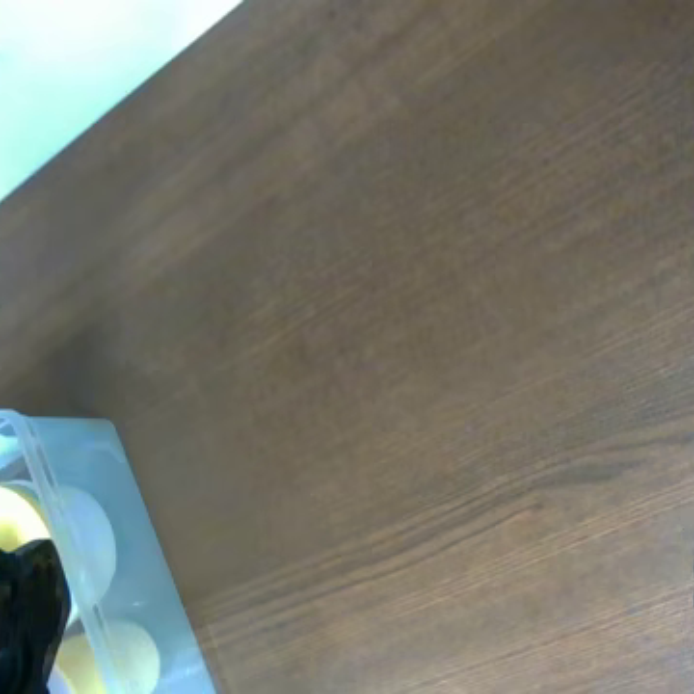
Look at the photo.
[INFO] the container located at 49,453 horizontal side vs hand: Left.
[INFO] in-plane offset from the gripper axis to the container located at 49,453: 20.9 cm left, 16.3 cm down.
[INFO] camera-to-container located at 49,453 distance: 40.7 cm.
